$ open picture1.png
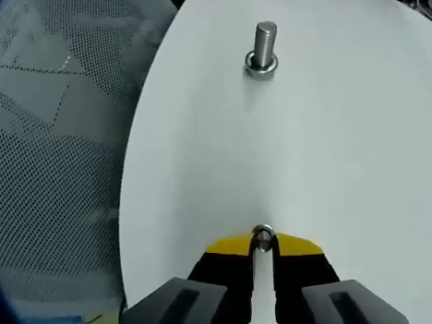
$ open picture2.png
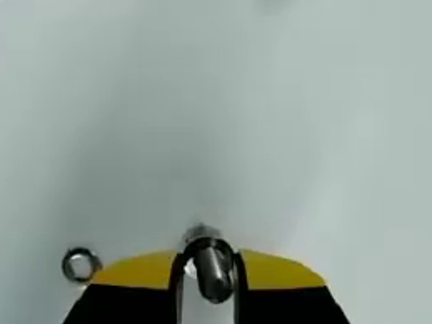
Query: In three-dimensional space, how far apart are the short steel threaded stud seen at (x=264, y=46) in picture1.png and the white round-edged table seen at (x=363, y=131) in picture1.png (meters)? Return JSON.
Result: {"estimate_m": 0.15}
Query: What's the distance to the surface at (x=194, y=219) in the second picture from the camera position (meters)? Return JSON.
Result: {"estimate_m": 0.16}
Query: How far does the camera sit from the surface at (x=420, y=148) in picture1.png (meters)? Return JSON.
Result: {"estimate_m": 0.15}
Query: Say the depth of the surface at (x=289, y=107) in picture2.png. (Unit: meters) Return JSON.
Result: {"estimate_m": 0.16}
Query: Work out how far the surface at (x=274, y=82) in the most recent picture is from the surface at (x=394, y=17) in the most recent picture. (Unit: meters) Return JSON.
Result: {"estimate_m": 0.09}
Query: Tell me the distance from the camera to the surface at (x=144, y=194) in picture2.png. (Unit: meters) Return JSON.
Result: {"estimate_m": 0.16}
